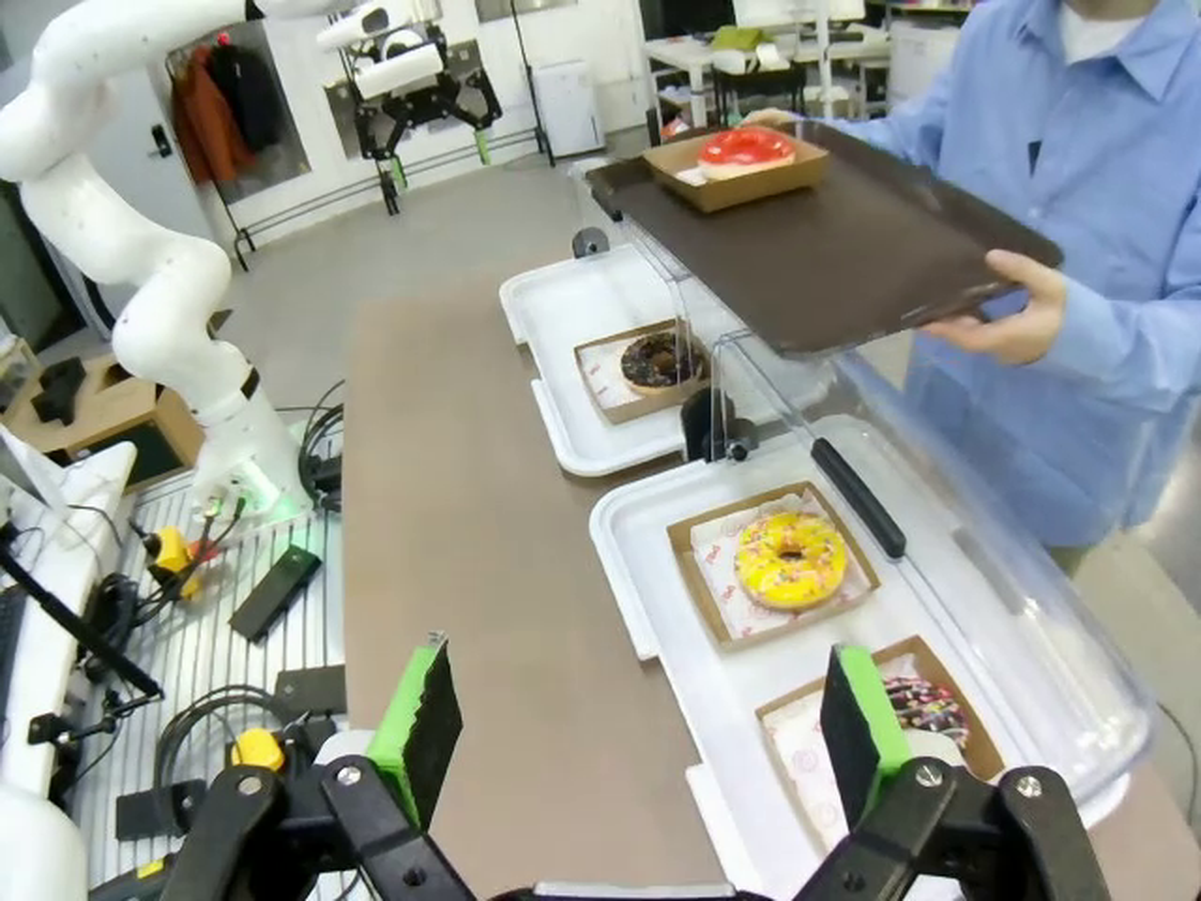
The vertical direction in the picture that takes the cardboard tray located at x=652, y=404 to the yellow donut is down.
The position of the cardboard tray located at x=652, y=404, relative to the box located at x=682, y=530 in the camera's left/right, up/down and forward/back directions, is 1.7 cm left, 12.2 cm up and 13.2 cm forward.
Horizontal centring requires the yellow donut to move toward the left.
